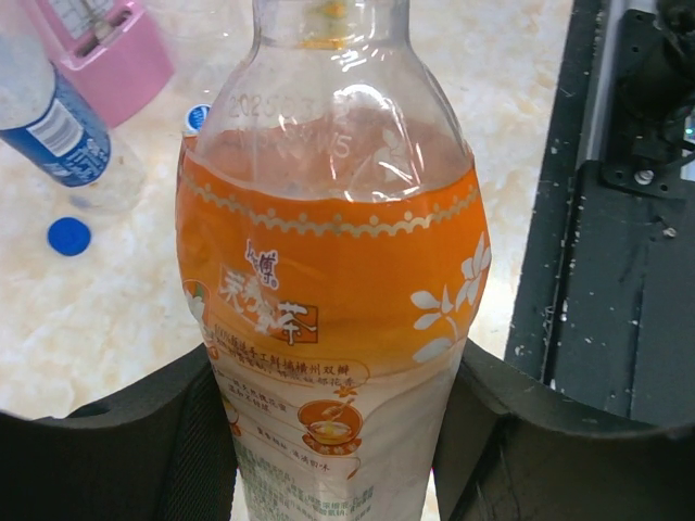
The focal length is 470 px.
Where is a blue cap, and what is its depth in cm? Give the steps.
Position in the image: (70, 232)
Edge pixels: (55, 223), (82, 250)
Size in the image = √((82 - 55)² + (250 - 223)²) = 38 px
True size ≈ 3.0 cm
Distance = focal length · true size / size in the image = 470 · 3.0 / 38 = 37.1 cm
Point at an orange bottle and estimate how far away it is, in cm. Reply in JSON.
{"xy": [335, 239], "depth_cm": 7.1}
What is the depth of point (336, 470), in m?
0.09
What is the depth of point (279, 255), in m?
0.07
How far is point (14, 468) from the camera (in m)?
0.04
